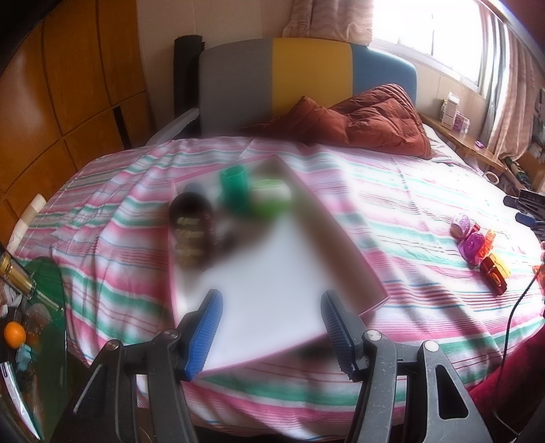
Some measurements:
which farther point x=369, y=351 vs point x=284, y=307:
Point x=284, y=307.
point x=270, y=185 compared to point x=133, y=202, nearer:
Point x=270, y=185.
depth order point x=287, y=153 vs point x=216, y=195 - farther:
Point x=287, y=153.
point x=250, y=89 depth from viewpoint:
32.0 inches.
